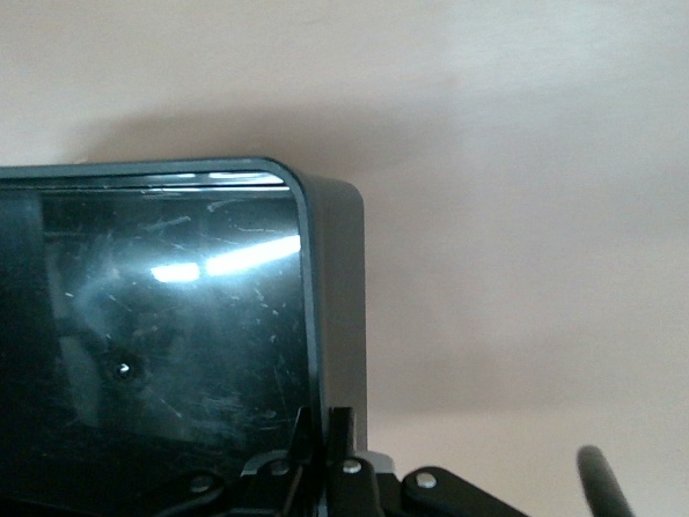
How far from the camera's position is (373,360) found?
38.3 cm

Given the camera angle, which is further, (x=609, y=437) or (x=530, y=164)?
(x=609, y=437)

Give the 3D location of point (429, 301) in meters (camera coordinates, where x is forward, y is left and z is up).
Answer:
(0.360, -0.068, -0.035)

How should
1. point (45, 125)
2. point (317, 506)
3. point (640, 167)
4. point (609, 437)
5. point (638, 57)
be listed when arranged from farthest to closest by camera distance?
point (609, 437), point (45, 125), point (640, 167), point (638, 57), point (317, 506)

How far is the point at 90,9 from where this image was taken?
321mm

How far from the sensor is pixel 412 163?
0.327 m

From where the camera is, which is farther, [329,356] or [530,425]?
[530,425]

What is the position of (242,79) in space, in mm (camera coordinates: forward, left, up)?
(323, 73, 128)

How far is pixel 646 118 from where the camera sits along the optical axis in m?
0.299

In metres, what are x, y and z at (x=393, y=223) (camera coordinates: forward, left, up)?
(0.343, -0.037, 0.027)

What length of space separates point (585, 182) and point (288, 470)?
29.6cm

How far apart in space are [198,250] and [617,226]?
293mm

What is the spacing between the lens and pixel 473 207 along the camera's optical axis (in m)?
0.332

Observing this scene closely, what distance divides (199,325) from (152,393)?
0.064m

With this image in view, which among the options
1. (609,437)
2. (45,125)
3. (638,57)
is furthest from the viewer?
(609,437)

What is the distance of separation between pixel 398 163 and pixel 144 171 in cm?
20.3

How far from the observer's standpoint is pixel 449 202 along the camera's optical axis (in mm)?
333

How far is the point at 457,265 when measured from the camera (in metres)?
0.348

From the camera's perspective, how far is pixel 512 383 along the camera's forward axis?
37.4cm

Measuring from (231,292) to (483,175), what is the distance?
0.640 feet

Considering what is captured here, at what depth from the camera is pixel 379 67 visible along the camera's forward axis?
1.016ft

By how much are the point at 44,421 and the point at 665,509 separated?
52.6cm

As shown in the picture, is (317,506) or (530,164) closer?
(317,506)
